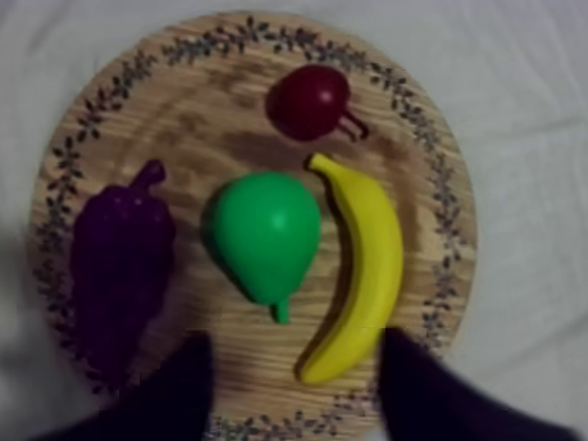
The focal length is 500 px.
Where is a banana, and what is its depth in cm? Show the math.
Position in the image: (347, 344)
Endpoints: (348, 369), (357, 170)
Apparent size = √((357 − 348)² + (369 − 170)²) = 199 px
Actual size ≈ 13.6 cm
Distance = focal length × actual size ÷ apparent size = 500 × 13.6 ÷ 199 = 34.2 cm
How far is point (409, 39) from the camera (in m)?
0.38
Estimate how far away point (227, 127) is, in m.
0.35
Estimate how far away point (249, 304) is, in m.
0.34
